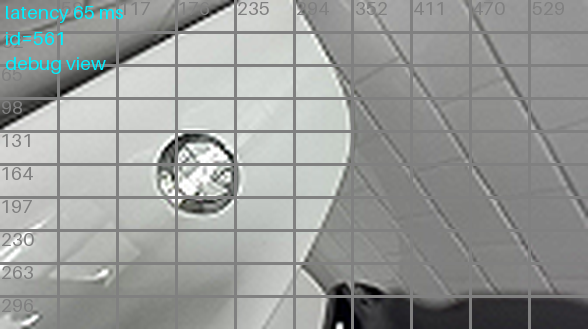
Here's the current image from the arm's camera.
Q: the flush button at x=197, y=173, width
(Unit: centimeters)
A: 5.2
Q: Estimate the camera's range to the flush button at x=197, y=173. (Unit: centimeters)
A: 21.5
